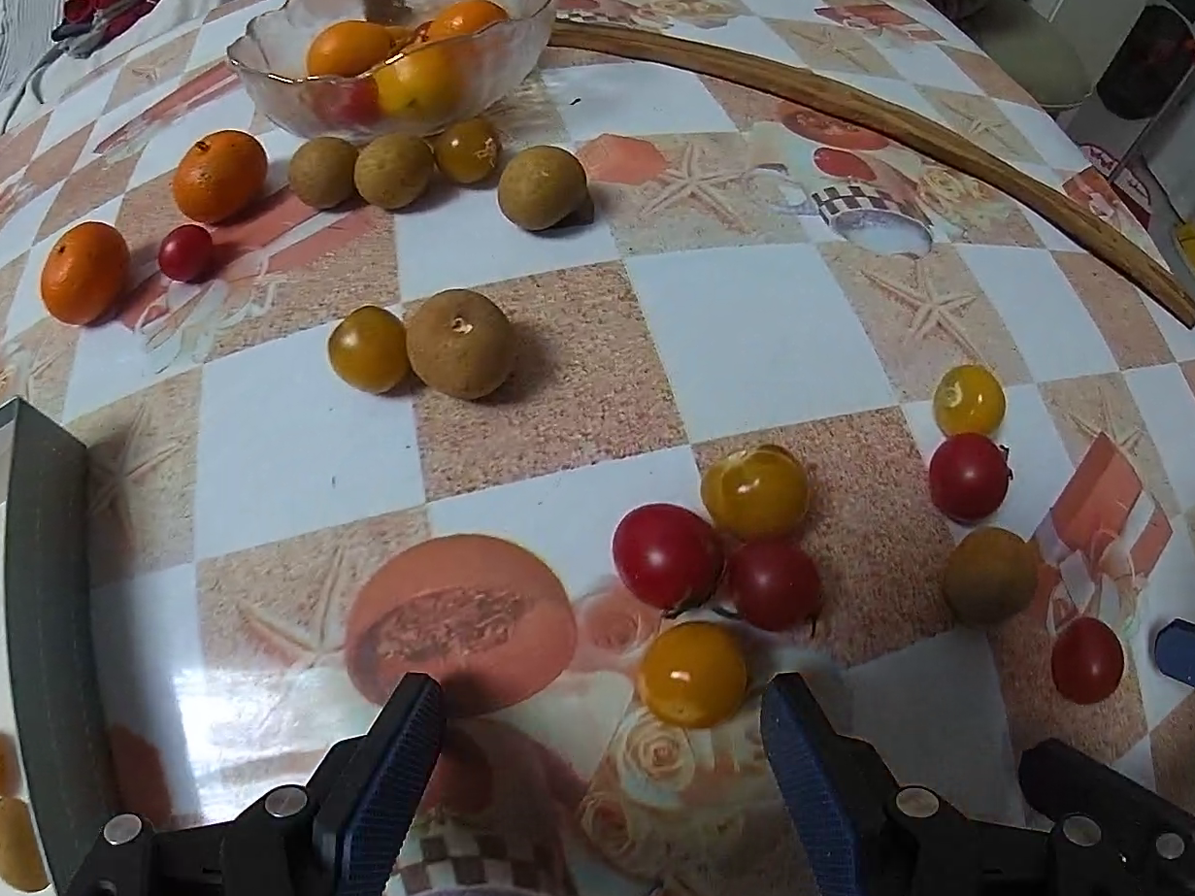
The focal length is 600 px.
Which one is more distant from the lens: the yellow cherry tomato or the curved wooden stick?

the curved wooden stick

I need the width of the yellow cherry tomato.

0.9 in

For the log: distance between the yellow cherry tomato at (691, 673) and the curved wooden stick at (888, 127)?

9.6 in

